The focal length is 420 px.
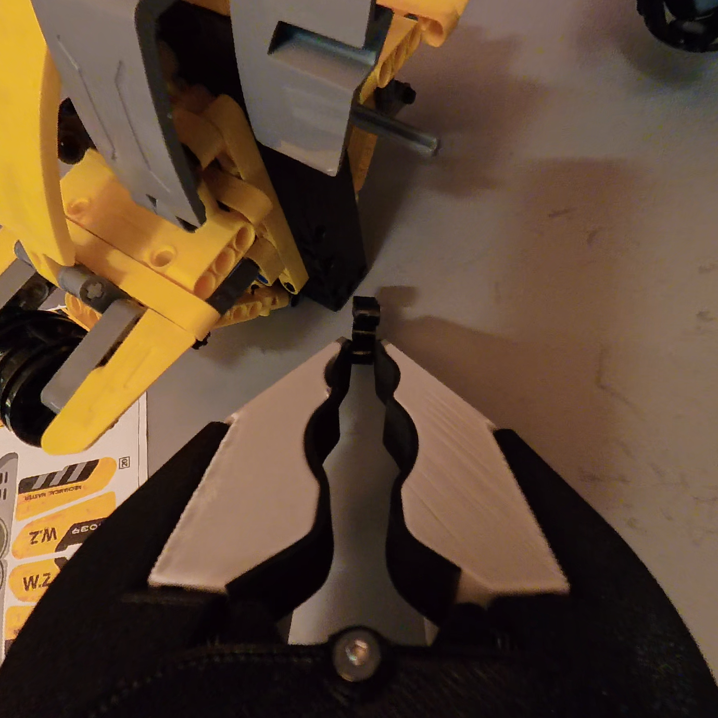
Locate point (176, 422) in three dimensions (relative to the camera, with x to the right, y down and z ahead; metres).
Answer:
(-0.073, 0.026, 0.166)

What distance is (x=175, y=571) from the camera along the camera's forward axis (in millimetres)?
64

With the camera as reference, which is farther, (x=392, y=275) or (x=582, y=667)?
(x=392, y=275)

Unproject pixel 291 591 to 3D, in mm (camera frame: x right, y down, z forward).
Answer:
(-11, 39, 67)

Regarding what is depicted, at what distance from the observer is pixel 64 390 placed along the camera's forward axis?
0.316 feet

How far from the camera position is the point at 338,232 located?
0.15 m

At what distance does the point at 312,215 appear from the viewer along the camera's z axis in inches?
5.06

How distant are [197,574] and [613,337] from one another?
0.16 meters

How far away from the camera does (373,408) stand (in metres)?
0.16

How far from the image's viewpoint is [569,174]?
0.19 meters

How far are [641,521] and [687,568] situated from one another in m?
0.02

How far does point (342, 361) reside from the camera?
5.01 inches

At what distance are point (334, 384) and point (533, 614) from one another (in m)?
0.07

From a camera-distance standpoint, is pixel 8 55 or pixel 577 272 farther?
pixel 577 272

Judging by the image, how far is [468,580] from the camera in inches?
2.45

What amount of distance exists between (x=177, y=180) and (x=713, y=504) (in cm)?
18.1

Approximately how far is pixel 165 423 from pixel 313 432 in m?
0.10

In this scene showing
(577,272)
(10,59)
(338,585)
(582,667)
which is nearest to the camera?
(582,667)

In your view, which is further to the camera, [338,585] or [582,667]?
[338,585]

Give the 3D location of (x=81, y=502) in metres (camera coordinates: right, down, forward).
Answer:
(-0.106, 0.055, 0.157)

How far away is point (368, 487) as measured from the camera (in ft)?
0.49

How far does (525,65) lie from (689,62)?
2.96 inches

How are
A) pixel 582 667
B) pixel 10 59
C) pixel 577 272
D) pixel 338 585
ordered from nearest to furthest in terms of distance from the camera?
pixel 582 667, pixel 10 59, pixel 338 585, pixel 577 272
